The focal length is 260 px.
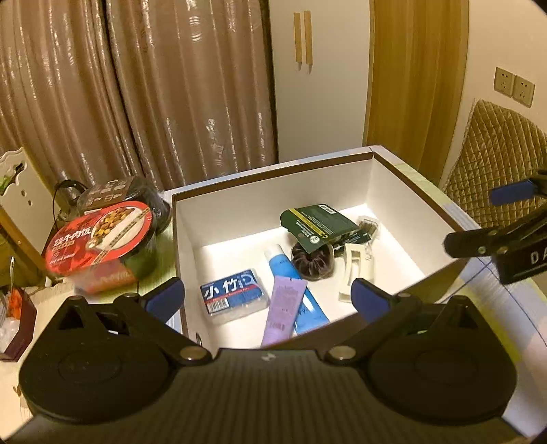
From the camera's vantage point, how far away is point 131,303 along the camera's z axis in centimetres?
8.3

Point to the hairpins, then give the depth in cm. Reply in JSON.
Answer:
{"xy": [369, 227], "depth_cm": 39.4}

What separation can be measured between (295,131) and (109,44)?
1.064m

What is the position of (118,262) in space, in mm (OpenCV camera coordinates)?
(-203, 60, 298)

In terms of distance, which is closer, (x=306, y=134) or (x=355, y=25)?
(x=355, y=25)

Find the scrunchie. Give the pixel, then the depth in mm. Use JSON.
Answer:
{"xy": [313, 261], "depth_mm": 346}

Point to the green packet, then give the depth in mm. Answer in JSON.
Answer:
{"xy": [316, 224], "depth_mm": 375}

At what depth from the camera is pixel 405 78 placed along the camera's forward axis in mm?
583

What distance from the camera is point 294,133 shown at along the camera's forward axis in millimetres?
1194

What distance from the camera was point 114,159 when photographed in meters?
1.236

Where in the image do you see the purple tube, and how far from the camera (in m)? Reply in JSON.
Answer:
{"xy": [284, 309], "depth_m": 0.297}

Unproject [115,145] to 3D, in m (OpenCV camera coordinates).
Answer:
(-0.842, -0.399, 1.180)

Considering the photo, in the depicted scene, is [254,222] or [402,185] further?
[254,222]

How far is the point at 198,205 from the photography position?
363 mm

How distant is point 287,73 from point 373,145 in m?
0.602

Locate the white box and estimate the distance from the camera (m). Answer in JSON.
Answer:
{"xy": [270, 202], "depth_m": 0.400}

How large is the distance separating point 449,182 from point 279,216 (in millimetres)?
812

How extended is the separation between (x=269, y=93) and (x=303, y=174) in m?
1.087

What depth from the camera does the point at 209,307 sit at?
0.987 ft

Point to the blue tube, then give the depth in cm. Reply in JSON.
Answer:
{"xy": [309, 314], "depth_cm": 29.4}

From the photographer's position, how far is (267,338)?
270mm

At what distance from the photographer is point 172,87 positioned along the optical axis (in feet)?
3.713

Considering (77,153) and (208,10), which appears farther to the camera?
(77,153)
